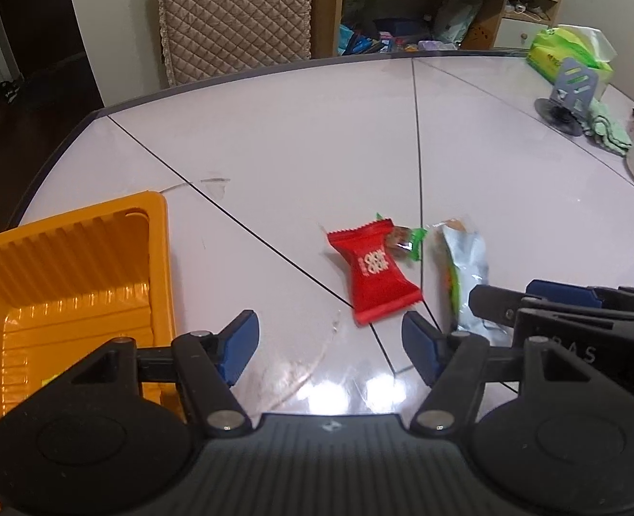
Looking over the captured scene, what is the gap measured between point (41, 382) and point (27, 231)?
0.11 metres

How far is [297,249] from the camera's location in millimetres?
281

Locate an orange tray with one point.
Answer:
(67, 281)

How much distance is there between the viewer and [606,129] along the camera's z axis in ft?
1.21

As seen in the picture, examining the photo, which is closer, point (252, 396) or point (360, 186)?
point (252, 396)

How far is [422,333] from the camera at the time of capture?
0.12 m

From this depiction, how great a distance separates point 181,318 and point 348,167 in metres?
0.20

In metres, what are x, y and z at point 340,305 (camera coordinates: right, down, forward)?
(0.017, 0.034, 0.257)

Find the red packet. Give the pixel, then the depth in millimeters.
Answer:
[374,274], 242 millimeters

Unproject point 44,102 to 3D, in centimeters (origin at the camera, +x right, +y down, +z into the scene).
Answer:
(-179.8, -96.1, 166.1)

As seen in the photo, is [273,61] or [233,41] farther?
[273,61]

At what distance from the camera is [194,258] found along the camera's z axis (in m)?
0.27

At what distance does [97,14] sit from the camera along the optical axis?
0.80m

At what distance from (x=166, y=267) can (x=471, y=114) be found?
15.48 inches

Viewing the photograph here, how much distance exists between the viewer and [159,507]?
4.0 centimetres

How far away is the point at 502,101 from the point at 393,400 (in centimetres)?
42.9

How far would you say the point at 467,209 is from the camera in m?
0.31

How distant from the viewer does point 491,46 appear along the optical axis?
0.97 metres

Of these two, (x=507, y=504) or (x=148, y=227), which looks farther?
(x=148, y=227)
